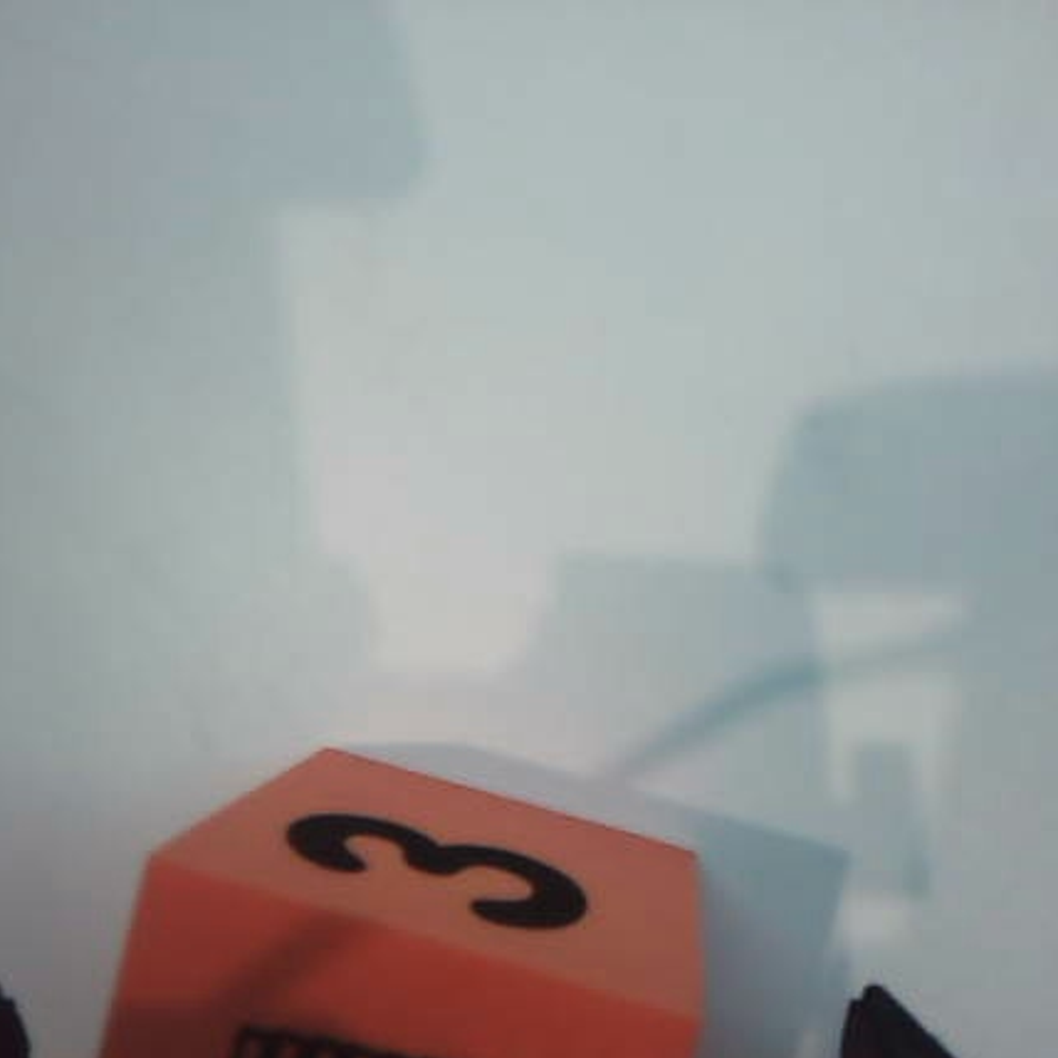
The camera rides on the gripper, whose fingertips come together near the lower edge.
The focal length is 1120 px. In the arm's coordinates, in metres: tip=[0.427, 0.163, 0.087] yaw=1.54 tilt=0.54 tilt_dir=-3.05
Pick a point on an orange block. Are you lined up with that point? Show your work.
Orange block: at (406, 992)
Where the gripper would land: (435, 1027)
Error right in the image ≈ -0.002 m
Error up in the image ≈ 0.003 m
Image right, in the arm's axes = (cos(yaw), sin(yaw)) = (cos(1.54), sin(1.54)) = (0.031, 1.000)
Image up, in the arm's axes = (-sin(yaw), cos(yaw)) = (-1.000, 0.031)
Move = error right · image right + error up · image up = -0.002 · (0.031, 1.000) + 0.003 · (-1.000, 0.031) = (-0.003, -0.002) m
Goal = tip + move = (0.427, 0.163) + (-0.003, -0.002) = (0.424, 0.161) m
Length of the move = √((-0.003)² + (-0.002)²) = 0.004 m
Lined up (within 0.02 m)? 0.004 < 0.02, so yes
